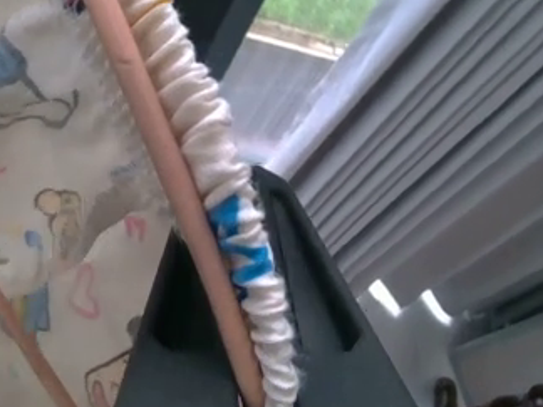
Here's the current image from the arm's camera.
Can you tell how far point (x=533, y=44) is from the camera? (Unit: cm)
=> 76.9 cm or so.
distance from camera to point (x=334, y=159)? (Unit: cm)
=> 97.1 cm, roughly.
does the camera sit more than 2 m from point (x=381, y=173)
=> nope
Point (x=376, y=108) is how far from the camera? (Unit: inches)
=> The depth is 34.2 in.
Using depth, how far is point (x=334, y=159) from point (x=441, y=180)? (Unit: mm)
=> That's roughly 199 mm.
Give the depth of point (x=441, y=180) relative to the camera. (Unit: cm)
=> Its depth is about 101.5 cm.
